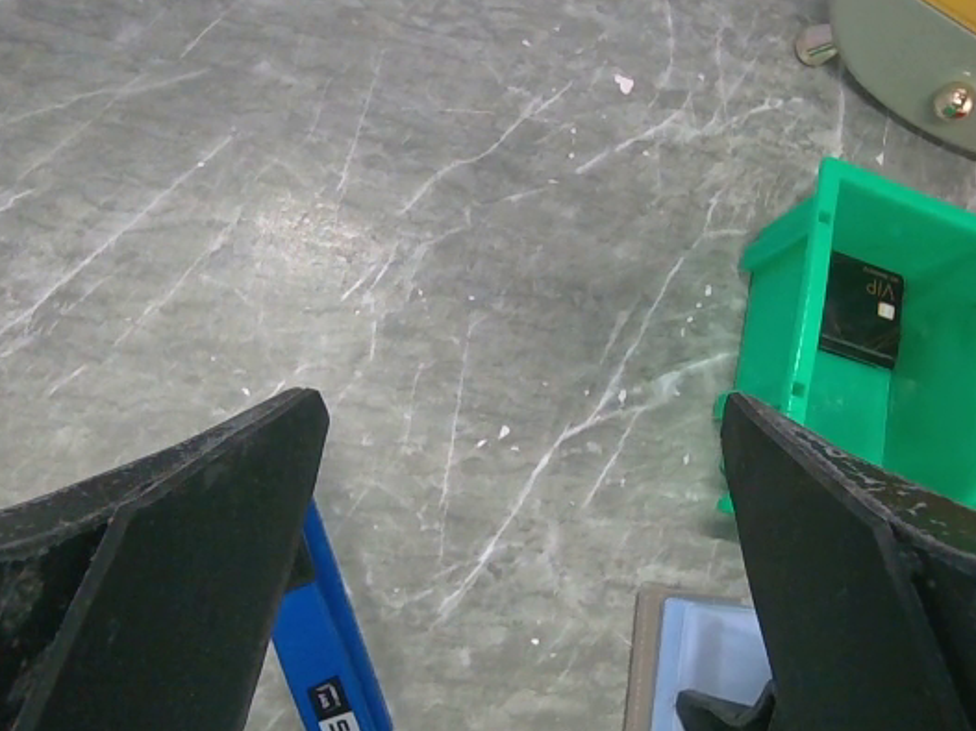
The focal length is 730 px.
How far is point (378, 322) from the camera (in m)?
0.37
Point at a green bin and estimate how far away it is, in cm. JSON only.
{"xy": [928, 419], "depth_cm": 39.6}
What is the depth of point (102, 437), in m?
0.33
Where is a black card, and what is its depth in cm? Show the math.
Position in the image: (862, 306)
Endpoints: (856, 359), (869, 266)
Size in the image = sqrt((869 - 856)^2 + (359 - 266)^2) = 94 px
Actual size: about 5.9 cm
Depth = focal length * actual size / size in the image = 730 * 5.9 / 94 = 45.8 cm
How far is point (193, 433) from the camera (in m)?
0.34
